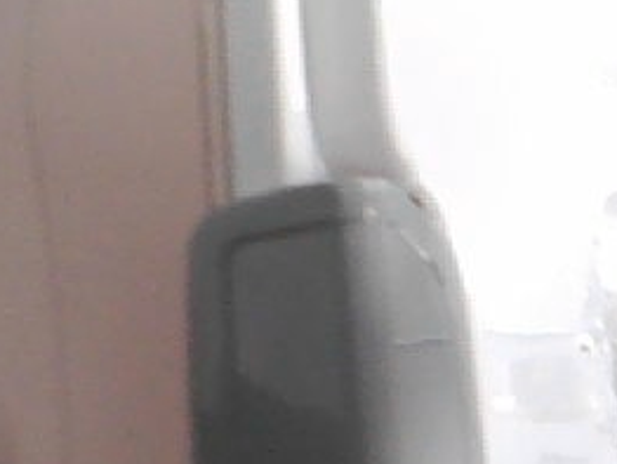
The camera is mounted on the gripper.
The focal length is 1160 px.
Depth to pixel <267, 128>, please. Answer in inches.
I'd say 5.5 in.
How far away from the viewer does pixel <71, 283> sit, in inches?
Close to 6.4 in.
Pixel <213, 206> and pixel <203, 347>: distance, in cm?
Roughly 1.7 cm in a straight line.
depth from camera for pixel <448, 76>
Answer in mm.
Roughly 164 mm from the viewpoint.
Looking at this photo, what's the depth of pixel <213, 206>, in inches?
Approximately 5.5 in.
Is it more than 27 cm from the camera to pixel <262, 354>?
no
